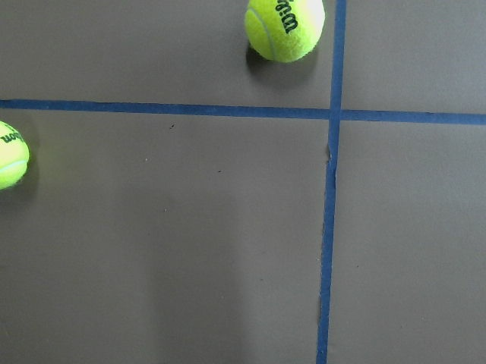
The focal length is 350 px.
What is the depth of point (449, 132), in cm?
33.2
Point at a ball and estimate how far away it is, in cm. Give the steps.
Pixel: (284, 28)
Endpoints: (246, 31), (321, 31)
Span in the image = 321 − 246 = 75 px
Physical span ≈ 6.3 cm
Depth = focal length × physical span / span in the image = 350 × 6.3 / 75 = 29.4 cm
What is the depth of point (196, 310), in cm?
35.4
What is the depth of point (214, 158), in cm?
34.8
